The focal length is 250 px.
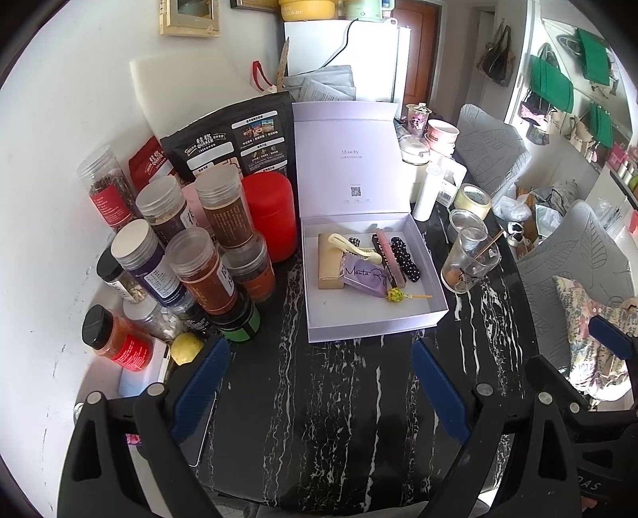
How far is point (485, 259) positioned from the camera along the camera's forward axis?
37.3cm

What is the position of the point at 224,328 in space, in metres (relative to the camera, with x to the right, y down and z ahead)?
(-0.137, 0.086, 0.335)

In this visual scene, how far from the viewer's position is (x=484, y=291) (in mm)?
422

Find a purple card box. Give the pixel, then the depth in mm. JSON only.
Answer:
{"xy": [365, 275], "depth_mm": 405}

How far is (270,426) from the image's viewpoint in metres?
0.304

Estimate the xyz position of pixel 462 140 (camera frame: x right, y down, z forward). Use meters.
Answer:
(0.579, -0.519, 0.752)

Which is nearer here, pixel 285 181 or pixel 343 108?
pixel 285 181

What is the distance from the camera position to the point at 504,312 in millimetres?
391

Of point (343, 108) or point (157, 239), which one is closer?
point (157, 239)

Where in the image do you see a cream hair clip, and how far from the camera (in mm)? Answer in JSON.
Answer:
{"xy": [353, 247], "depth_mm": 420}

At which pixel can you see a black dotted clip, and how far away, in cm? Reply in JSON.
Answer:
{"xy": [405, 259], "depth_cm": 43.7}

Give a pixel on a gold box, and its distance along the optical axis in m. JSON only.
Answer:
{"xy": [329, 263], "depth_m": 0.418}

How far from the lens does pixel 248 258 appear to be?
1.115 feet

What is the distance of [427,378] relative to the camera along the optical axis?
9.1cm

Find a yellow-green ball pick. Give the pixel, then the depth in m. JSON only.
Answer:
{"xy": [395, 295], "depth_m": 0.396}

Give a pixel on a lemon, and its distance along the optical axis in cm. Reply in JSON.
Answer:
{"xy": [186, 347], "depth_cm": 32.7}

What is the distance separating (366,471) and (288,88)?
861 mm

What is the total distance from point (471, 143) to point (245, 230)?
891 mm

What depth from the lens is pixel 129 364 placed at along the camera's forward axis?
25.3cm

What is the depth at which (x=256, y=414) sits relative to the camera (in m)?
0.314

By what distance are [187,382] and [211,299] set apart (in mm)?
235

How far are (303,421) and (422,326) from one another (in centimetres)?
24.6

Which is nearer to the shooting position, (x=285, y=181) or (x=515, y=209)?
(x=285, y=181)
